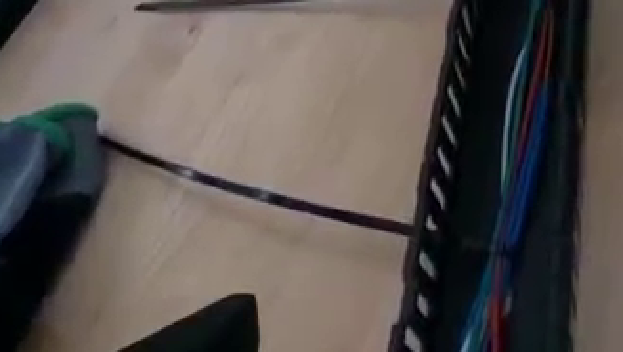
Operator: Not the pixel distance, the real one: how far is point 507,251 from point 20,339?
a) 555 mm b) 355 mm c) 868 mm d) 227 mm
Robot: d
Operator: Quick check: how far is point 566,320 from point 195,278?
a) 159 mm b) 79 mm
Robot: a
Operator: Farther one, point 574,81 or point 20,339?
a) point 20,339 b) point 574,81
Robot: a
